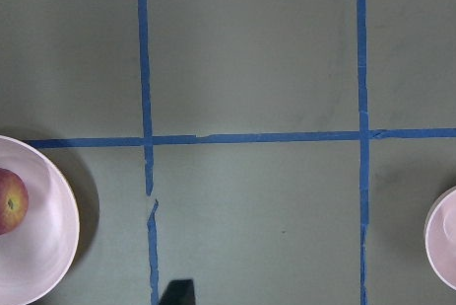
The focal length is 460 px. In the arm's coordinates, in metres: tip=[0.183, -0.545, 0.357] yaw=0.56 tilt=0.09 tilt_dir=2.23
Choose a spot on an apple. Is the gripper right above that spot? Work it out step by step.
Apple: at (3, 190)
Going straight down, the gripper lands at: (314, 170)
Gap right in the picture: about -0.316 m
Gap up in the picture: about -0.005 m
Picture right, in the arm's axes = (cos(yaw), sin(yaw)) = (cos(0.56), sin(0.56)) = (0.847, 0.531)
Picture up, in the arm's axes = (-sin(yaw), cos(yaw)) = (-0.531, 0.847)
Move = gap right * picture right + gap up * picture up = -0.316 * (0.847, 0.531) + (-0.005) * (-0.531, 0.847) = (-0.265, -0.172) m
New position = tip + move = (0.183, -0.545) + (-0.265, -0.172) = (-0.082, -0.717) m
Distance to move = sqrt((-0.265)^2 + (-0.172)^2) = 0.316 m
Lined up (within 0.02 m)? 0.316 >= 0.02, so no
